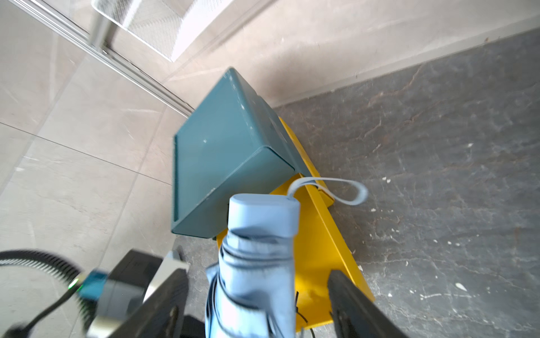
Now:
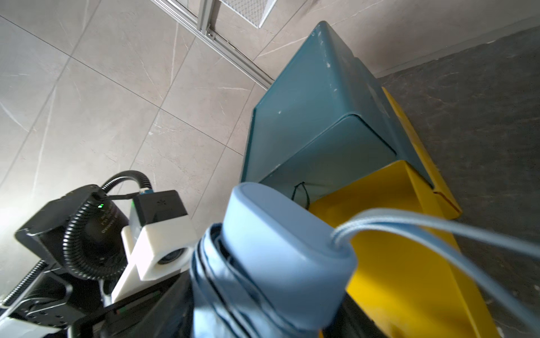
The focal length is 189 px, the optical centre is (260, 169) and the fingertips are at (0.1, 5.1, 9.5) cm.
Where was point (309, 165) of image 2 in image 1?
[236, 185]
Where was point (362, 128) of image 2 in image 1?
[272, 155]
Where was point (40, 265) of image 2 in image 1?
out of view
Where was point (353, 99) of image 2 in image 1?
[264, 134]
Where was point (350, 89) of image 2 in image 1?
[260, 127]
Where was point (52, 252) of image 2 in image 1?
out of view
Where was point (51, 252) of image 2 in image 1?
out of view
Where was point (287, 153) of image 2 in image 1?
[219, 177]
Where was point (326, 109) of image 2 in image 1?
[245, 143]
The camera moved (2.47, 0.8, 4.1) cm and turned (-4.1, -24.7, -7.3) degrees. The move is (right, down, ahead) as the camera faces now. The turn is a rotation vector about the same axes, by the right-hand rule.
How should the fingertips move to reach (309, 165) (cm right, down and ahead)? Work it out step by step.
In image 1: (236, 185)
Lens distortion: small, but non-square pixels can throw off triangulation
Estimated depth: about 19.3 cm
Right of the camera = (x - centre x) * depth / focal length = (309 - 260) * 19.3 / 189 = 5.0 cm
Down from the camera = (y - centre y) * depth / focal length = (165 - 169) * 19.3 / 189 = -0.4 cm
Offset = (right, down, depth) - fingertips = (5.0, -0.4, 19.3) - (0.1, 5.1, 9.5) = (4.9, -5.5, 9.8) cm
Would the fingertips close on that exact spot? no
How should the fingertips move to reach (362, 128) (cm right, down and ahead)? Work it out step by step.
In image 1: (272, 155)
Lens distortion: small, but non-square pixels can throw off triangulation
Estimated depth: about 15.2 cm
Right of the camera: about 8.3 cm
Down from the camera: about -3.1 cm
Offset = (right, down, depth) - fingertips = (8.3, -3.1, 15.2) - (0.1, 5.1, 9.5) = (8.2, -8.2, 5.7) cm
Would the fingertips close on that exact spot? no
